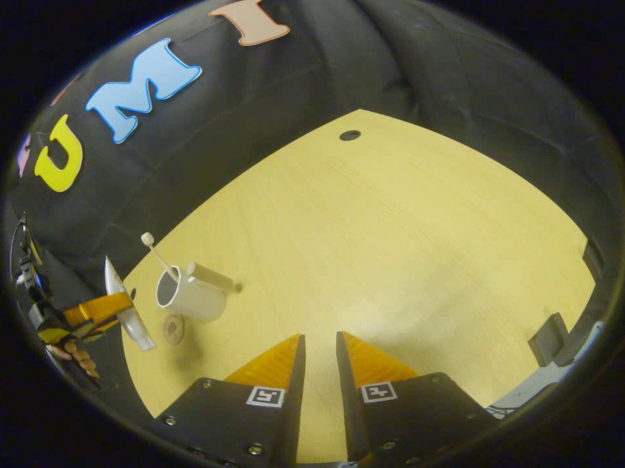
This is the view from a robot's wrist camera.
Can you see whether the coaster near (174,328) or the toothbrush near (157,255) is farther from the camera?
coaster

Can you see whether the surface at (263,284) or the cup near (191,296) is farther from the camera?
surface at (263,284)

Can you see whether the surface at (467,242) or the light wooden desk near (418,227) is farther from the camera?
light wooden desk near (418,227)

